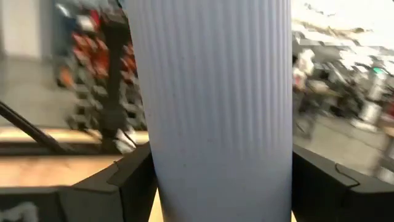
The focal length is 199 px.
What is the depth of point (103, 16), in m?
0.500
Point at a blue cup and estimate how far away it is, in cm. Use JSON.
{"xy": [215, 105], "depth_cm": 6.1}
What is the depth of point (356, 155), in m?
3.348
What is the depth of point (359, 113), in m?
4.723
